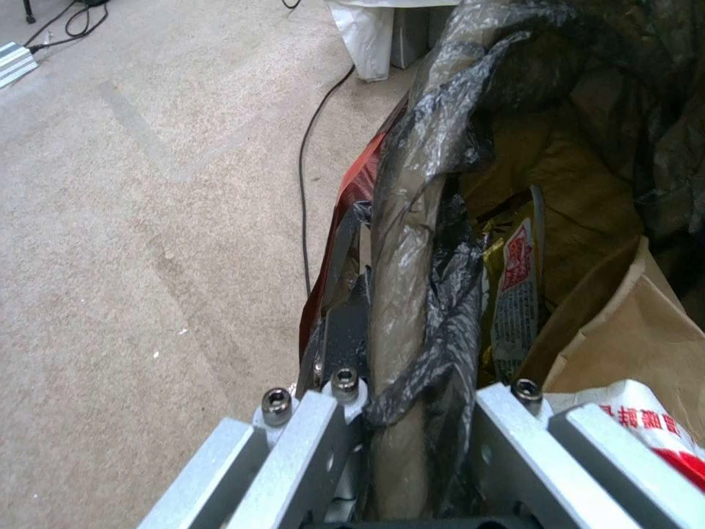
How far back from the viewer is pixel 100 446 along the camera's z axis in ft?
1.32

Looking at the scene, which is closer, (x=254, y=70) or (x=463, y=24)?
(x=463, y=24)

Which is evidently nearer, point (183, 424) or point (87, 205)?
point (183, 424)

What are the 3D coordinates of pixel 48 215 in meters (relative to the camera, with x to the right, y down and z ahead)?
(-0.537, -0.070, 0.631)

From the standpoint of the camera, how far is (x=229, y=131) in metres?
0.75

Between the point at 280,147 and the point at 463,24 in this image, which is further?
the point at 280,147

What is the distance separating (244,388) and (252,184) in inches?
12.31

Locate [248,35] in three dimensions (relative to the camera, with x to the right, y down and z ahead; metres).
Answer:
(-0.287, -0.487, 0.999)

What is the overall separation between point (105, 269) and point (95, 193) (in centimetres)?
17.5

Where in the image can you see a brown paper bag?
[625, 330]

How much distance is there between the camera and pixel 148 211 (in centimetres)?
62.2

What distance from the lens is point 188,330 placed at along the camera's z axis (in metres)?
0.48

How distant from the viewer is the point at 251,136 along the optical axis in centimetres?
73.3

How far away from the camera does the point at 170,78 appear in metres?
0.90

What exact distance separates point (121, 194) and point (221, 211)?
20.5 cm

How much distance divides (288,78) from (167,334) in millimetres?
563

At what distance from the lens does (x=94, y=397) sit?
43.6cm

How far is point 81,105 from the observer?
852mm

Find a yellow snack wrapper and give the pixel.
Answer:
[514, 287]
